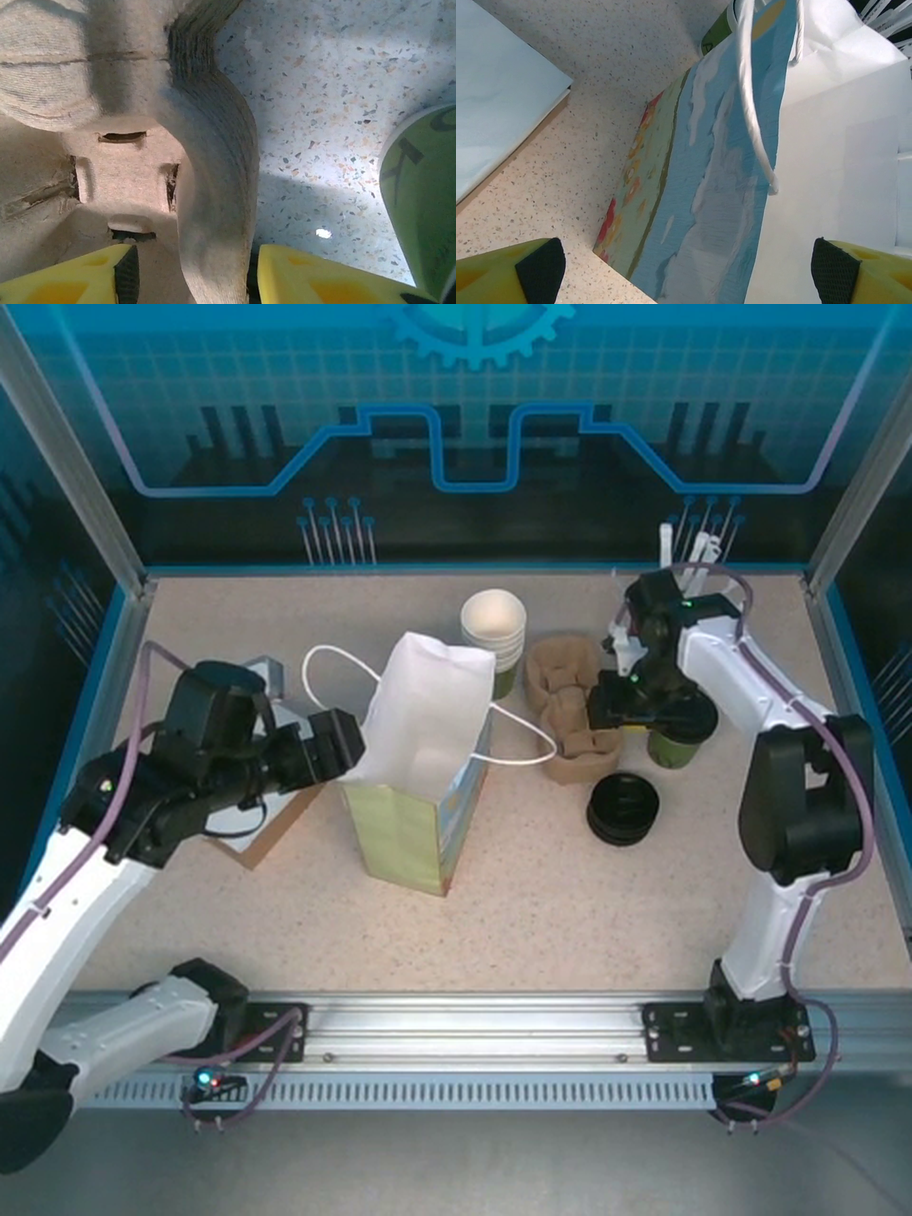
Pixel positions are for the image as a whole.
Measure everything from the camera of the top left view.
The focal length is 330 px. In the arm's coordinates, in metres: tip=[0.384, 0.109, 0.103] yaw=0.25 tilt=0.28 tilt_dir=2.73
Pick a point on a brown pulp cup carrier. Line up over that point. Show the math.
Brown pulp cup carrier: at (90, 61)
Spot straight below the gripper: (195, 260)
Error right in the picture ≈ -0.025 m
Error up in the picture ≈ 0.056 m
Picture right, in the arm's axes = (cos(yaw), sin(yaw)) = (cos(0.25), sin(0.25)) = (0.969, 0.247)
Picture up, in the arm's axes = (-sin(yaw), cos(yaw)) = (-0.247, 0.969)
Move = error right × picture right + error up × picture up = -0.025 × (0.969, 0.247) + 0.056 × (-0.247, 0.969) = (-0.038, 0.048) m
Target = tip + move = (0.384, 0.109) + (-0.038, 0.048) = (0.346, 0.157) m
Distance to move = √((-0.038)² + 0.048²) = 0.061 m
Lined up already (within 0.02 m)? 0.061 ≥ 0.02, so no
